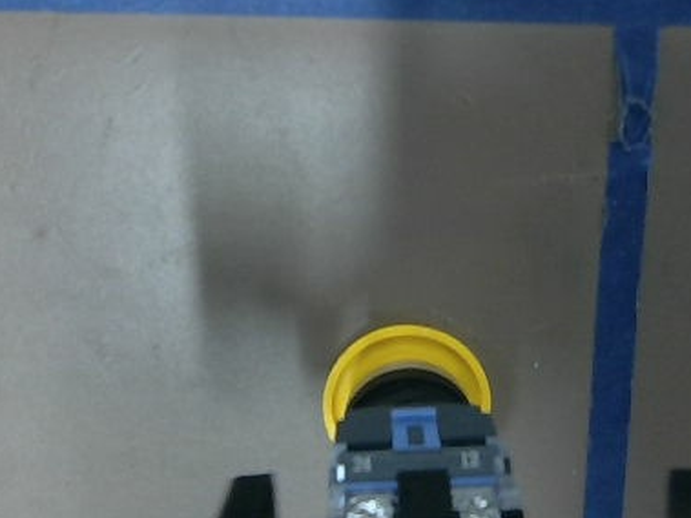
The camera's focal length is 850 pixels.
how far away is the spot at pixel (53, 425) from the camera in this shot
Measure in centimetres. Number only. 20.7
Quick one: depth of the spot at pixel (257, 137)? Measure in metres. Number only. 0.189
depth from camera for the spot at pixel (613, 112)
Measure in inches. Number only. 7.3
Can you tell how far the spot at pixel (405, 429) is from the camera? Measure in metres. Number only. 0.156
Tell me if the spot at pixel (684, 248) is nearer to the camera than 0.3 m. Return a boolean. true
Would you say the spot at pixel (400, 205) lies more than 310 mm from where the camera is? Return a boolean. false
